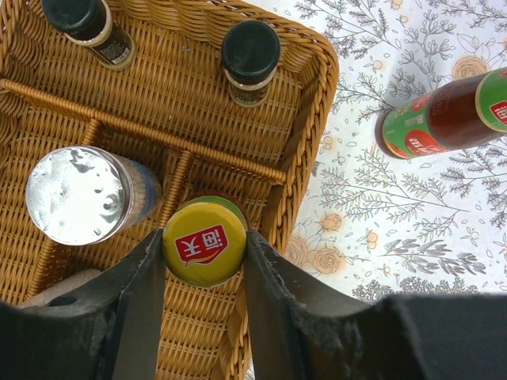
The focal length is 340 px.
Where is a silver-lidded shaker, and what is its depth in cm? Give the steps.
Position in the image: (75, 195)
Endpoints: (65, 147), (113, 235)
Apparent size = √((113 - 65)² + (235 - 147)²) = 100 px
Physical size ≈ 5.6 cm
Distance = focal length × physical size / apparent size = 340 × 5.6 / 100 = 19.0 cm
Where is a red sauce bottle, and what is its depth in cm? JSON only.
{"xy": [203, 249], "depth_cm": 12.9}
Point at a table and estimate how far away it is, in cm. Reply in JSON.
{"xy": [422, 238], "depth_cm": 34.9}
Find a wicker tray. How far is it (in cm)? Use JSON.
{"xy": [321, 75], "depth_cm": 28.8}
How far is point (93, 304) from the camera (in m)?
0.07
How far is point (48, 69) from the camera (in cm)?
34.2
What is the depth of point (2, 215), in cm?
34.1
